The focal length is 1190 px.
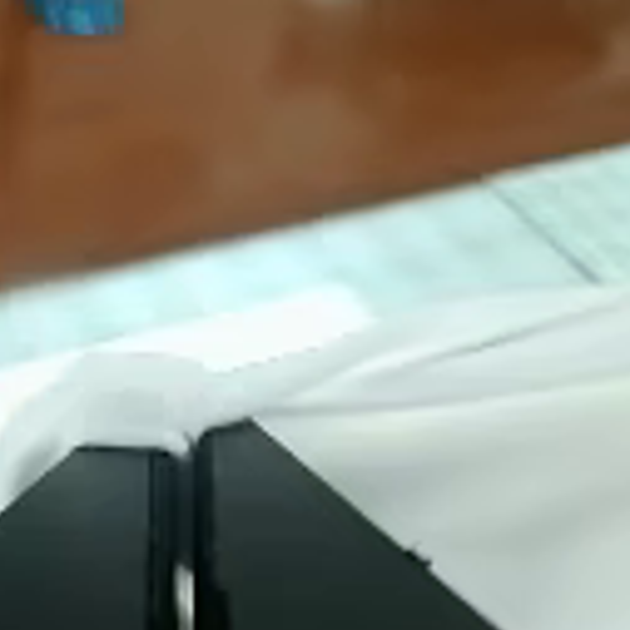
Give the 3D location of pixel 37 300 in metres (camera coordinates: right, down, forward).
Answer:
(-0.223, -0.012, 0.945)

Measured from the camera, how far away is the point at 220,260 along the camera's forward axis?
3.400ft

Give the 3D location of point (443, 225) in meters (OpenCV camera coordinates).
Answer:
(0.123, -0.086, 1.153)

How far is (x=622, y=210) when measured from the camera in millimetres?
1243

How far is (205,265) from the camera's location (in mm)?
1025

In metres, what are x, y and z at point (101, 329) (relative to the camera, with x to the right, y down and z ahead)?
(-0.169, 0.012, 0.938)

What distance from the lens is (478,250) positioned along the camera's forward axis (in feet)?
3.735

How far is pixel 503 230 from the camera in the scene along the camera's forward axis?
1.171 metres

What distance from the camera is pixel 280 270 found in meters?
1.045

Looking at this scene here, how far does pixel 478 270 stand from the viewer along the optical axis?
3.656ft

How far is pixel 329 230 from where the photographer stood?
110.5 centimetres

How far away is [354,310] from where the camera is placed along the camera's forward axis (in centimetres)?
103.0

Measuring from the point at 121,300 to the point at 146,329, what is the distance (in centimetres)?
3.8
